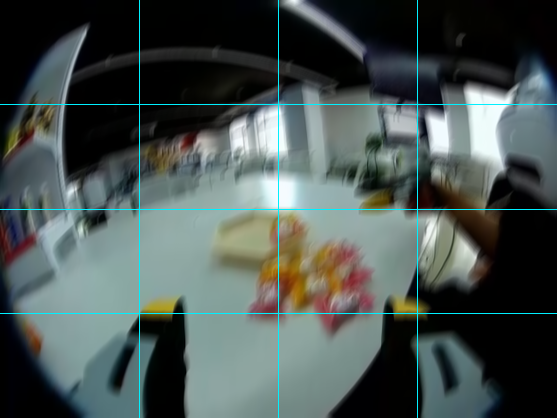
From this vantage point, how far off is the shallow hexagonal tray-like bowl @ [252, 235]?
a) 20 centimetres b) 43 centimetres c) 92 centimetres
b
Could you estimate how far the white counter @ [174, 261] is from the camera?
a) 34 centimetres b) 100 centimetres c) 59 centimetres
a
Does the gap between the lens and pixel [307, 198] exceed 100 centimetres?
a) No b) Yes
a
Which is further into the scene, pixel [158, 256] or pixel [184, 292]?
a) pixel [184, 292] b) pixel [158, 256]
b
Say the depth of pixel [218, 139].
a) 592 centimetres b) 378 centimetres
a
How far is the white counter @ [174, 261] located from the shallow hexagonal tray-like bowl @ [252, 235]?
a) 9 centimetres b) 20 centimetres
b
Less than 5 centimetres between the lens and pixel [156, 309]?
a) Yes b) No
b
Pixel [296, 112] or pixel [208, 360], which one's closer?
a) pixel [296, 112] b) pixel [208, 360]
b
